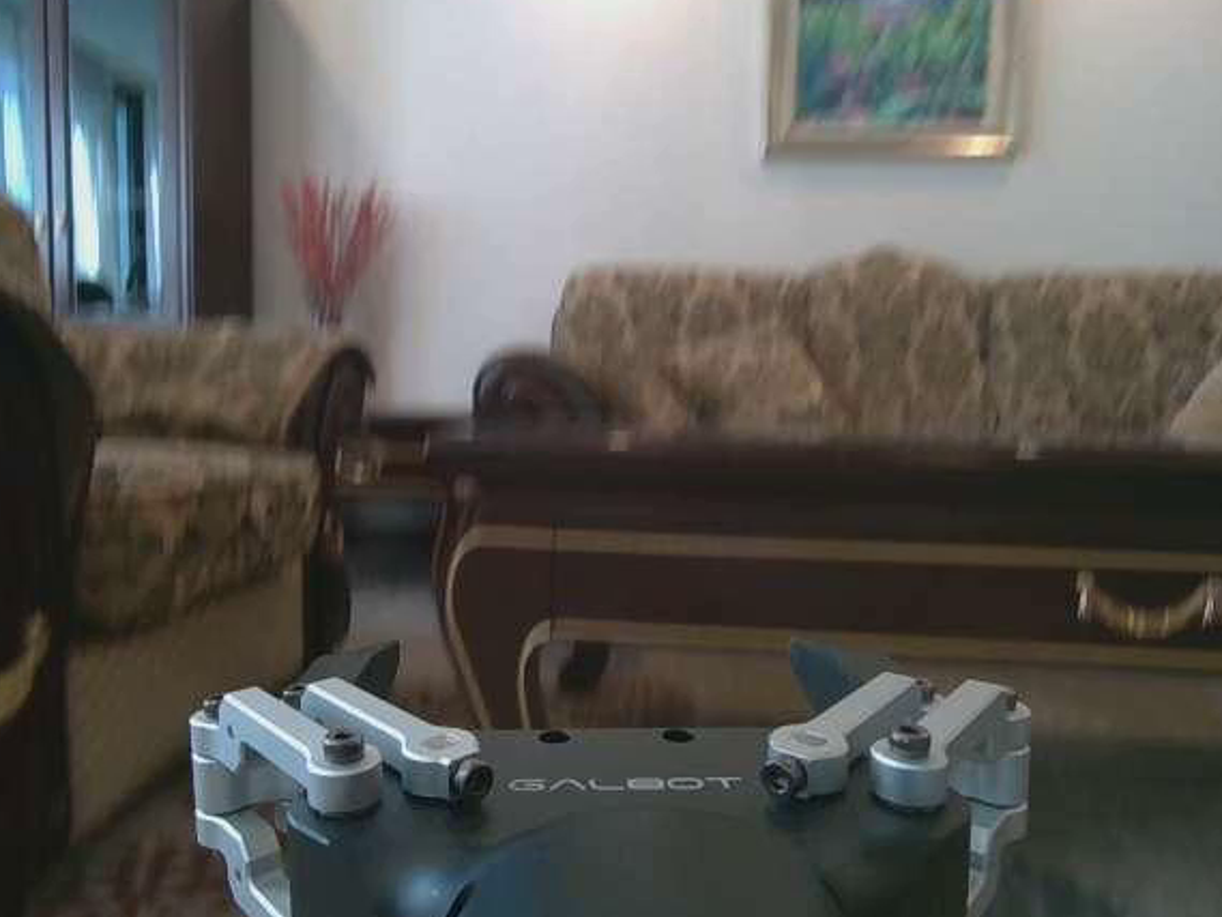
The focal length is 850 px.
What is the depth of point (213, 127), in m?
2.75
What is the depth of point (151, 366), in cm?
154.9
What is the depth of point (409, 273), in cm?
295.8
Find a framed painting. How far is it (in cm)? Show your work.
Location: (896, 48)
Opposite edges: (772, 48), (1019, 53)
Size in pixels = √((1019 - 772)² + (53 - 48)²) = 247 px
True size ≈ 76.8 cm
Depth = focal length × true size / size in pixels = 850 × 76.8 / 247 = 264.3 cm
